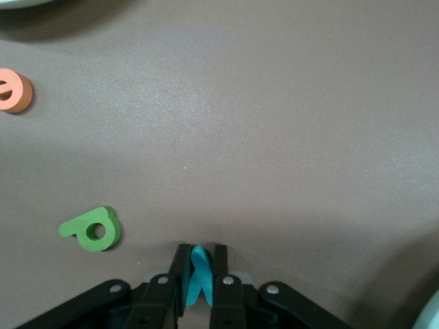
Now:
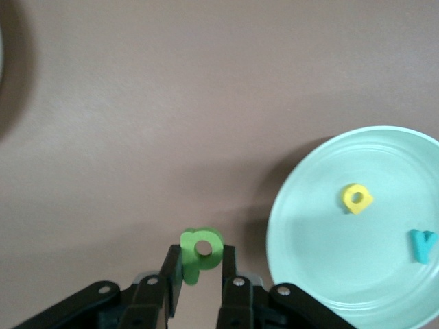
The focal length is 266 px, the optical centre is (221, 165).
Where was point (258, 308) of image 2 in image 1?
on the gripper
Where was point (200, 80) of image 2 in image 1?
[382, 62]
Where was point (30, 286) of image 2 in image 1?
[19, 245]
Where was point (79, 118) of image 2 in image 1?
[194, 47]
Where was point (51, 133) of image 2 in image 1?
[150, 52]
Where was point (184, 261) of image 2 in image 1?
moved
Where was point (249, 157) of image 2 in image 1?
[409, 199]
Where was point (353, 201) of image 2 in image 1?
out of view
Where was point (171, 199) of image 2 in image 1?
[269, 210]
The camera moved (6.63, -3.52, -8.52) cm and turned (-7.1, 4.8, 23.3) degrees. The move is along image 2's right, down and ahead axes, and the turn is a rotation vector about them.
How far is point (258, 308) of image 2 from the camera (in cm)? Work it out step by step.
Same point in image 1: it moves with the camera, so can't triangulate
Depth ≈ 10.7 cm
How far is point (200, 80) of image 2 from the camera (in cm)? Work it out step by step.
Same point in image 1: (382, 62)
Lens distortion: small
Without the rotation = (382, 62) rotated by (7.1, -4.8, -23.3) degrees = (303, -26)
Shift in y = -26 − 80 = -106 px
Pixels from centre = -26 − 165 = -191 px
Depth = (focal length × move down − pixels from centre × move ahead) ÷ shift = (266 × (-3.52) − (-191) × (-8.52)) ÷ (-106) = (-936.32 − 1627.32) ÷ (-106) = -2563.64 ÷ (-106) = 24.2 cm
